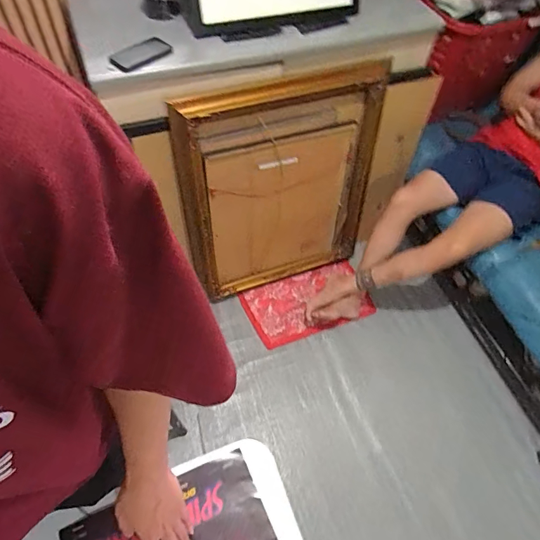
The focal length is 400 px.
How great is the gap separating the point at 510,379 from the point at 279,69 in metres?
1.296

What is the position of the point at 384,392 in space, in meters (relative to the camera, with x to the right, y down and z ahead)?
(0.410, 0.445, 1.455)

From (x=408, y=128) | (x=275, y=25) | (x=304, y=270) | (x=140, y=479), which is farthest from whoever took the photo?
(x=304, y=270)

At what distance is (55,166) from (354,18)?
1.318m

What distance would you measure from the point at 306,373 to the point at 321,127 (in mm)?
834

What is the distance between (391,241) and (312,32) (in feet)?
2.323

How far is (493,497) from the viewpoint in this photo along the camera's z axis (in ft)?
4.232

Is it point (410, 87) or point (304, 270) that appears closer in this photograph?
point (410, 87)

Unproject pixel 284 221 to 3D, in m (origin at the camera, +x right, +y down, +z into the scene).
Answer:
(0.049, -0.170, 1.479)

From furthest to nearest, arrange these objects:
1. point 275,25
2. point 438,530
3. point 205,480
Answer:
1. point 438,530
2. point 275,25
3. point 205,480

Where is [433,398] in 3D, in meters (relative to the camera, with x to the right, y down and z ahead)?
(0.579, 0.462, 1.451)

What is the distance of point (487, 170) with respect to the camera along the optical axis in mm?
1514

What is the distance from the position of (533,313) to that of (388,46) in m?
0.905

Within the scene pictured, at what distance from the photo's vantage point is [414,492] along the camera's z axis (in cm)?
131.2

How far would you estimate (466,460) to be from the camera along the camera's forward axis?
4.390 ft

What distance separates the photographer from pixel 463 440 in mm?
1371

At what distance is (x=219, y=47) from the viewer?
1.130 metres

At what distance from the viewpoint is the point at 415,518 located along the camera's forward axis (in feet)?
4.211

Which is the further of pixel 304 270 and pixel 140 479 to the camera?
pixel 304 270

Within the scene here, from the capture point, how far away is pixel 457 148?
152.2cm

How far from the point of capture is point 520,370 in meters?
1.443

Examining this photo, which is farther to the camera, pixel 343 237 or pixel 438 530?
pixel 343 237

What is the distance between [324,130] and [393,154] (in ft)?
1.414
